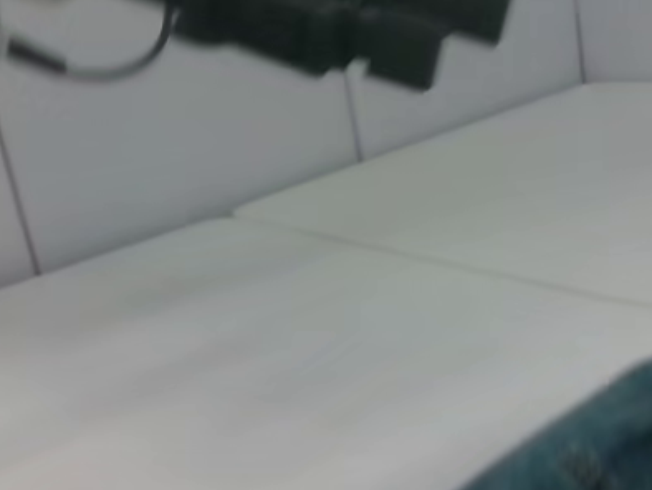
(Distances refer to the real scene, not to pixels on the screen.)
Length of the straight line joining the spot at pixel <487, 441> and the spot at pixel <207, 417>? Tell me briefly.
They're about 16.6 centimeters apart.

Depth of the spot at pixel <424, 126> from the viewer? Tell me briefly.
122.4 centimeters, roughly.

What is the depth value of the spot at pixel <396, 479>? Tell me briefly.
47.4 centimeters from the camera.

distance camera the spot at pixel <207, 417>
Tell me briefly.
Approximately 57.2 centimeters.

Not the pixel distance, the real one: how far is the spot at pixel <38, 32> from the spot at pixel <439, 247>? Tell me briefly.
The distance is about 41.1 centimeters.

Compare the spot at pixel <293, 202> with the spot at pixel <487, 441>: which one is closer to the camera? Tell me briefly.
The spot at pixel <487, 441>, by the look of it.

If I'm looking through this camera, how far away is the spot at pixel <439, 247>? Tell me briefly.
That's 80.8 centimeters.

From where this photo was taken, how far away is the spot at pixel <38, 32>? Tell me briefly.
Depth: 89.7 centimeters.

